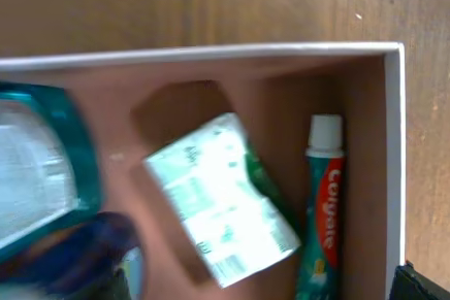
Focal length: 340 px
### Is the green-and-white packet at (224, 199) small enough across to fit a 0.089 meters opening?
Yes.

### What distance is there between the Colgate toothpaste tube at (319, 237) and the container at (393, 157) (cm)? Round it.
~8 centimeters.

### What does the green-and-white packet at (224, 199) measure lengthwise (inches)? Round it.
~3 inches.

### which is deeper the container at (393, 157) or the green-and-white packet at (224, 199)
The green-and-white packet.

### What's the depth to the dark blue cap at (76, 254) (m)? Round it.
~0.16 meters.

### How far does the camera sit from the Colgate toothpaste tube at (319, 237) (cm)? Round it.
~19 centimeters.

